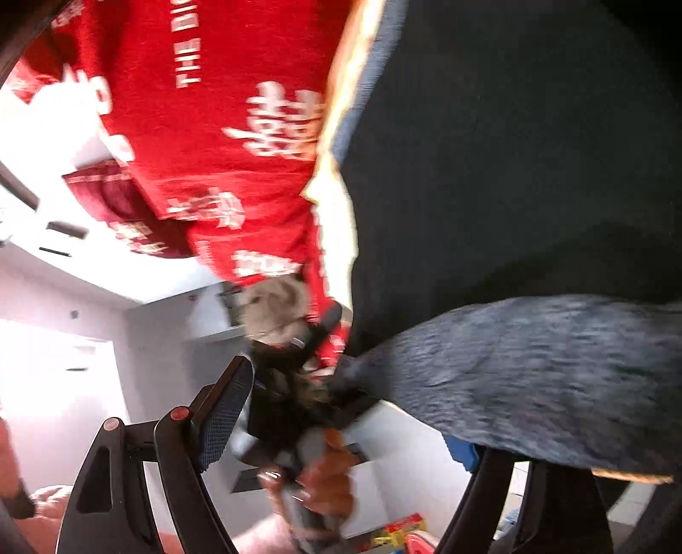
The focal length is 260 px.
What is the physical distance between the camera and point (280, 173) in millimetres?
500

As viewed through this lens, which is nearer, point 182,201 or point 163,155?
point 163,155

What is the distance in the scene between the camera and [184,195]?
58.7 centimetres

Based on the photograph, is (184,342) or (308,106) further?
(184,342)

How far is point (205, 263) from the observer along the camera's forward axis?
43.69 inches

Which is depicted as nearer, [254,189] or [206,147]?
[206,147]

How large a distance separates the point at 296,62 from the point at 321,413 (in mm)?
396

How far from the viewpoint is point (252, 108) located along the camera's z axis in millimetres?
334

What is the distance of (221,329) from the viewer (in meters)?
2.846

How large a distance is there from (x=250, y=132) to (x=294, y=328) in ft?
3.291

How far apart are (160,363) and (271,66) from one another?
2.925m

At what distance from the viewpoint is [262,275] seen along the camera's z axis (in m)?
1.223

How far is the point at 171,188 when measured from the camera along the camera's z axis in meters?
0.545

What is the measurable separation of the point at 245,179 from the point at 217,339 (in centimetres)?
276.9

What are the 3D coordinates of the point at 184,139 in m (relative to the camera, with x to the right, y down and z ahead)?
(-0.296, -0.290, 0.395)

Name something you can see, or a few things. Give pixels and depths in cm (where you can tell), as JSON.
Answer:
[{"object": "waistband", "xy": [532, 384]}, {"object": "pants", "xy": [512, 170]}, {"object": "plush toy", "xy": [276, 311], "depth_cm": 126.1}]

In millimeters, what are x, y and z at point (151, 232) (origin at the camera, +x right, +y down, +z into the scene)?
(-629, -188, 731)

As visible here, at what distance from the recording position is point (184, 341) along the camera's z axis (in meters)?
2.638
